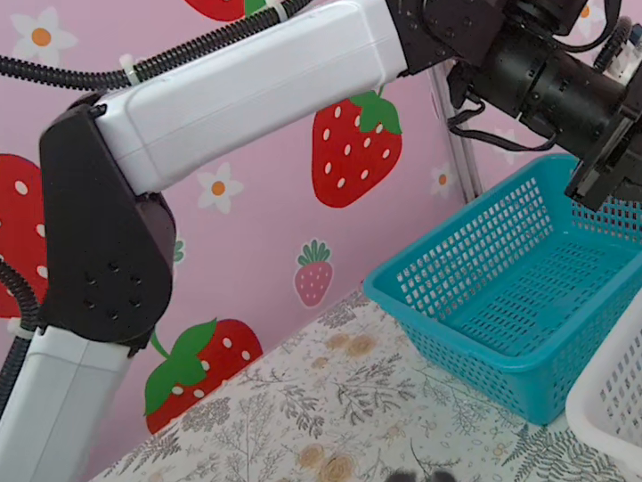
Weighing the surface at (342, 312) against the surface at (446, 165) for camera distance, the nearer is the surface at (342, 312).
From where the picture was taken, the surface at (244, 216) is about 85.8 centimetres away.
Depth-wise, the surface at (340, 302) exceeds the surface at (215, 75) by 53.6 centimetres.
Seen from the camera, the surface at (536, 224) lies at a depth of 79.0 centimetres.
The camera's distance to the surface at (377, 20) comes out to 34.9 centimetres.
